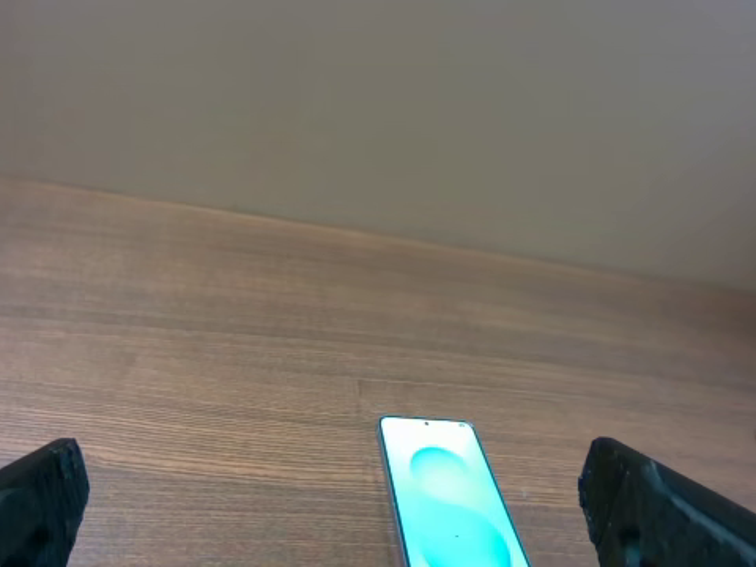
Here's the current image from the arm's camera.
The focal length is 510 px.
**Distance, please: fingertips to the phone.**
9.2 inches away.

